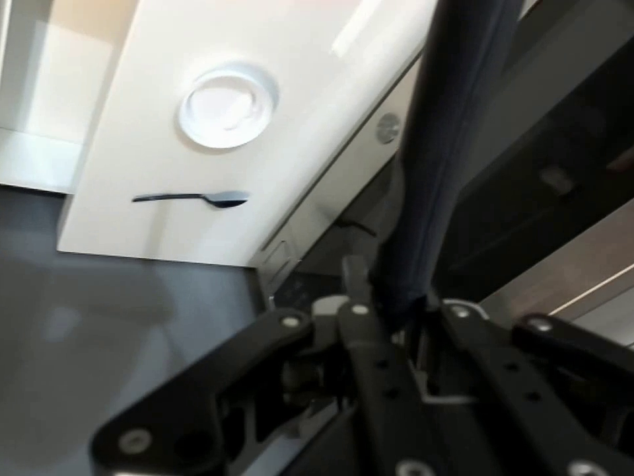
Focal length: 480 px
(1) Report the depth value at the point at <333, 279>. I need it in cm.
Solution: It's 56.2 cm away.
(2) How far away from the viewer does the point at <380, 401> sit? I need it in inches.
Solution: Maybe 3.4 in.
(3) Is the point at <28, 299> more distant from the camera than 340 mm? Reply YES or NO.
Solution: YES
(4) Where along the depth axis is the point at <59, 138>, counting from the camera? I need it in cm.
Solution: Approximately 63.7 cm.
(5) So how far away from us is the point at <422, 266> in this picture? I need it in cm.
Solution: 13.6 cm, roughly.
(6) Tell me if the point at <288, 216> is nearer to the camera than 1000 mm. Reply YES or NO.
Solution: YES
